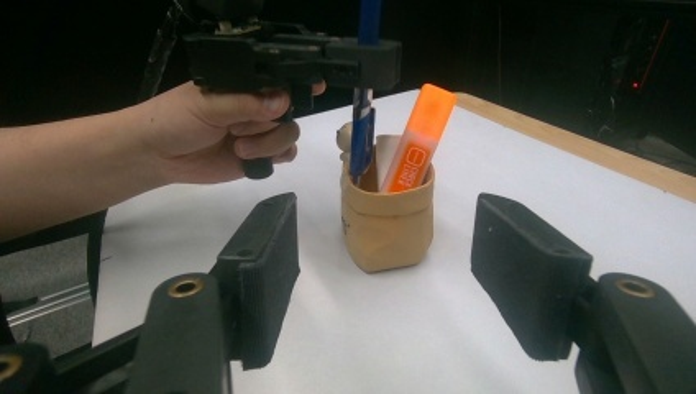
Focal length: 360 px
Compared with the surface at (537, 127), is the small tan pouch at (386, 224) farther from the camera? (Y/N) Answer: N
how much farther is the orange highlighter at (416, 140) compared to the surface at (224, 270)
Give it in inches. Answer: about 7.2 inches
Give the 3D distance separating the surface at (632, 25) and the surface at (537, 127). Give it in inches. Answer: about 66.4 inches
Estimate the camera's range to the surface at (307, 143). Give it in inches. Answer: about 18.9 inches
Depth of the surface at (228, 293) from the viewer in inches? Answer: about 2.8 inches
